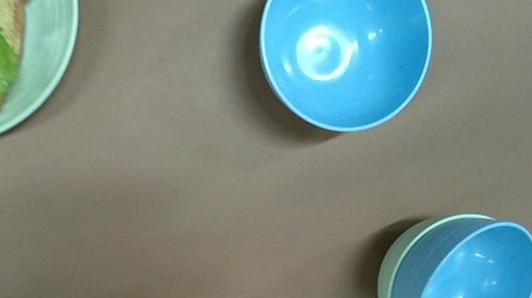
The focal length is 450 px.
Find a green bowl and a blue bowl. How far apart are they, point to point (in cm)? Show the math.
Green bowl: pixel (404, 242), depth ≈ 36.5 cm
Blue bowl: pixel (345, 37), depth ≈ 37.5 cm
Difference in the image plane ≈ 17.7 cm
Depth difference = 37.5 − 36.5 = 1.0 cm
Straight-line distance = √(difference in the image plane² + depth difference²) = √(17.7² + 1.0²) = 17.7 cm
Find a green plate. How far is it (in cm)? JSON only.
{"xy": [54, 13], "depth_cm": 33.4}
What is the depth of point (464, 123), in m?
0.411
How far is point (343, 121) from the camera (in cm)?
34.9
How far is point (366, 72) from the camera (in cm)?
37.4
